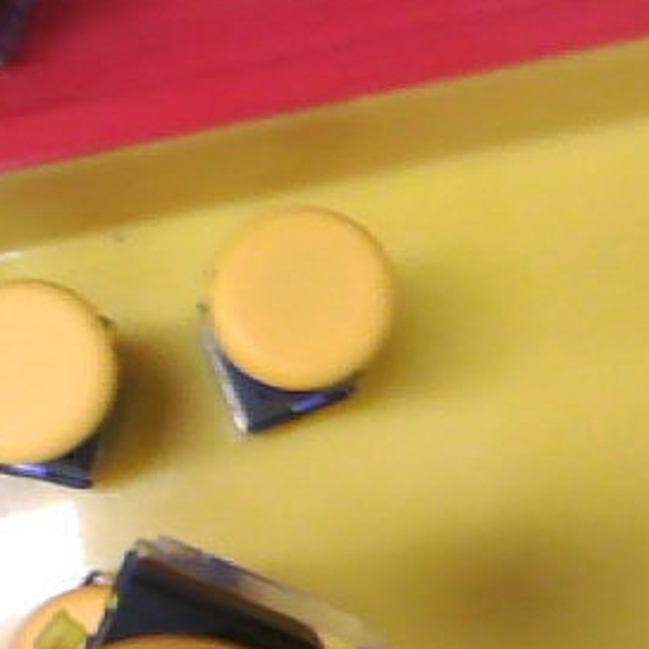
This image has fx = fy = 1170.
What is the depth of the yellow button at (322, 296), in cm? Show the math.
Physical size ≈ 3.7 cm
Opposite edges: (208, 309), (389, 289)
Apparent size = √((389 − 208)² + (309 − 289)²) = 182 px
Depth = focal length × physical size / apparent size = 1170 × 3.7 / 182 = 23.8 cm
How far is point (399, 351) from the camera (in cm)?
31.1
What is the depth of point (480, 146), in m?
0.315
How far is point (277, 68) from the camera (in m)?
0.290
